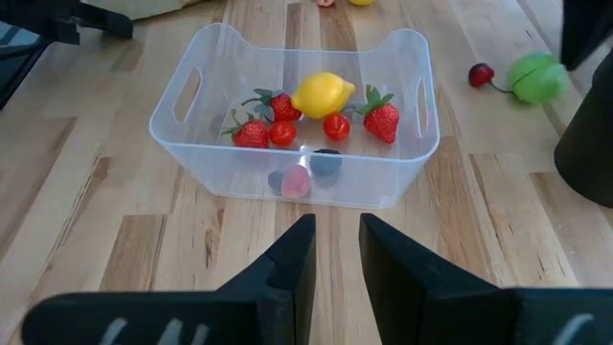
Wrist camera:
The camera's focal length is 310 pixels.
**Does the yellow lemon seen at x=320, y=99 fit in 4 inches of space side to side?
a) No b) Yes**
b

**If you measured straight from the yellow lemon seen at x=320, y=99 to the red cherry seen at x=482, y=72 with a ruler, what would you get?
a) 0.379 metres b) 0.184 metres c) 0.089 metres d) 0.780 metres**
b

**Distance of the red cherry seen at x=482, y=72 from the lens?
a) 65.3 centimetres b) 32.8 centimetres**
b

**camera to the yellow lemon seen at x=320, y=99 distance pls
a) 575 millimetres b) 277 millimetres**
b

